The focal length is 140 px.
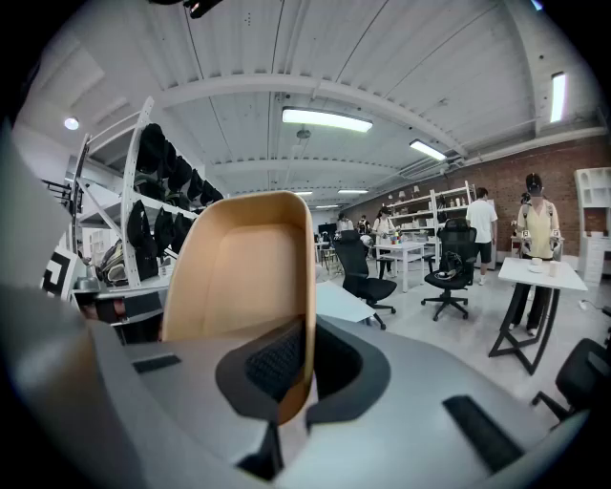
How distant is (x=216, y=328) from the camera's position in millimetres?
116

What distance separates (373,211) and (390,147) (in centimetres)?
267.4

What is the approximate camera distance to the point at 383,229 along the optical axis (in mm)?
2754

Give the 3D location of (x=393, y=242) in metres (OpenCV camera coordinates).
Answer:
(1.647, -0.030, 2.563)

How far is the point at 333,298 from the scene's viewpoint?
1055 millimetres

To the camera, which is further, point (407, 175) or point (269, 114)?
point (407, 175)

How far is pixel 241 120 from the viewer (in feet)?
5.28

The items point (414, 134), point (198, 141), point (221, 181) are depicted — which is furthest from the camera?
point (221, 181)

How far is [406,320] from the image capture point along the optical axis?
1.49m

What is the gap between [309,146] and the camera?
2.61 meters

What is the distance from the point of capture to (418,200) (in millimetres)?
3563

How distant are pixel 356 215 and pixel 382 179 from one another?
1715 millimetres

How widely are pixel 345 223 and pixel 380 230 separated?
1278mm

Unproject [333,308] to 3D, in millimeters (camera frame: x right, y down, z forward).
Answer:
(167, 433, 916)

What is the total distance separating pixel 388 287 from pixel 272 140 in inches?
116.51

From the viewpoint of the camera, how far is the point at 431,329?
120.4cm

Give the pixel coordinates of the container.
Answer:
(241,272)

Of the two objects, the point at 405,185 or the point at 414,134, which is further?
the point at 405,185
